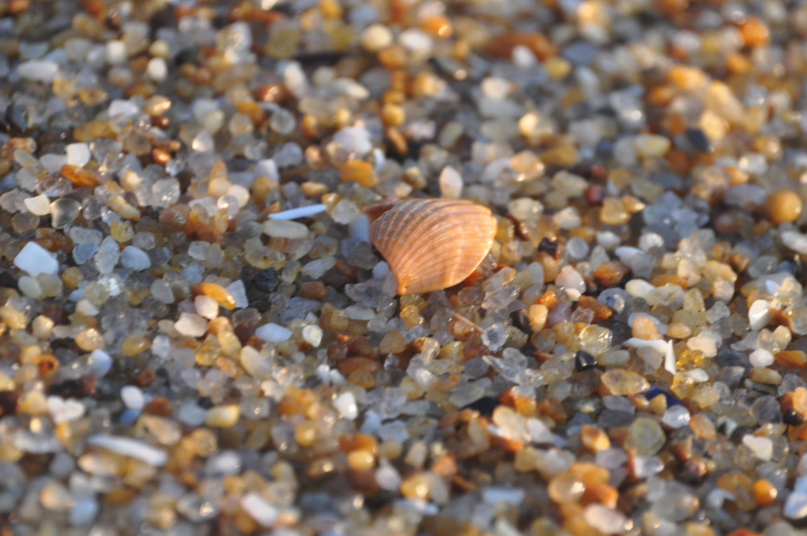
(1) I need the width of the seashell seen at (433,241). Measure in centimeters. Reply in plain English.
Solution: The seashell seen at (433,241): about 1.1 cm.
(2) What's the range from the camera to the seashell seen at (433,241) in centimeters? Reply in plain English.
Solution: Its depth is about 10.1 cm.
